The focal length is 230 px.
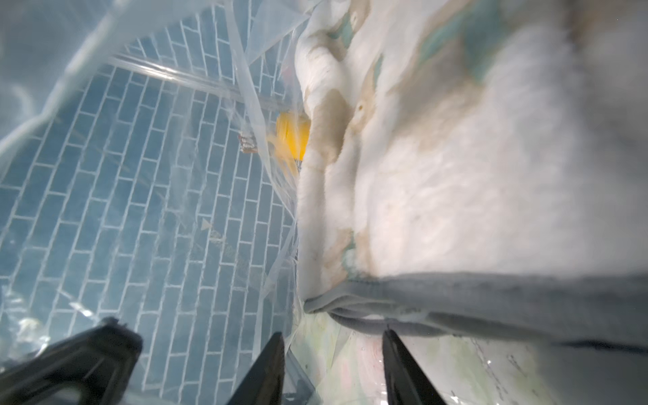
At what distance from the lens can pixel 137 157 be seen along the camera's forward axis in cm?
62.5

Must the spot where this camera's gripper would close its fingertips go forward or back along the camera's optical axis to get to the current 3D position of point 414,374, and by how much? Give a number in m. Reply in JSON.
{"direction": "back", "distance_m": 0.029}

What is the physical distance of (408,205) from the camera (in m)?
0.093

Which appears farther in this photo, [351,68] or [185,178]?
[185,178]

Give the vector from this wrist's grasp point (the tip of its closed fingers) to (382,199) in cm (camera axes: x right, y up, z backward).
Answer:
(2.7, 5.5, -1.5)

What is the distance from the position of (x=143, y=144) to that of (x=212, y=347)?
0.554 meters

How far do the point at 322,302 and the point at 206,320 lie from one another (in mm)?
601

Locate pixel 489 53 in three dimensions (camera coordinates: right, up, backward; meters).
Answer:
(0.051, 0.045, -0.071)

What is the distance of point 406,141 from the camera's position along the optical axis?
99 millimetres

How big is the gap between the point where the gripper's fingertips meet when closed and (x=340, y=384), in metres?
0.261

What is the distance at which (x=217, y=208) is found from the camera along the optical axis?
674 millimetres

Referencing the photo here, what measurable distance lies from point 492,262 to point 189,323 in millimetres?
718

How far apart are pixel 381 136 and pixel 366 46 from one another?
0.321 feet

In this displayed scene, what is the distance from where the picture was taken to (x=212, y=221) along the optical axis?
662 millimetres

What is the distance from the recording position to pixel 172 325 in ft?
1.902

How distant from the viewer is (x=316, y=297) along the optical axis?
0.518 ft

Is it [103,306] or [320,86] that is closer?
[320,86]

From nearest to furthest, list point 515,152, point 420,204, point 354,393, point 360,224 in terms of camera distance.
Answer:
point 515,152 < point 420,204 < point 360,224 < point 354,393

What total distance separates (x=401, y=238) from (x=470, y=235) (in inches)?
1.15

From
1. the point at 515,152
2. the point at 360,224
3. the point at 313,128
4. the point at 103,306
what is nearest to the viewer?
the point at 515,152

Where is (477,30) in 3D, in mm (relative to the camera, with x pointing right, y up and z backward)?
(50, 55, -76)

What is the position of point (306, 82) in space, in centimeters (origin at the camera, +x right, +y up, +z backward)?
(-1.8, 11.4, -22.3)

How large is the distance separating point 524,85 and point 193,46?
2.597ft

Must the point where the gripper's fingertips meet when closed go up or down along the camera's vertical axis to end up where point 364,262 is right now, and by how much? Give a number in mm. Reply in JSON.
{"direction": "up", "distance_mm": 23}

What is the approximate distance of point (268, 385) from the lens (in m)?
0.070

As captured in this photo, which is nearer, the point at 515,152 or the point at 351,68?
the point at 515,152

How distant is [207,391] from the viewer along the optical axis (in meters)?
0.575
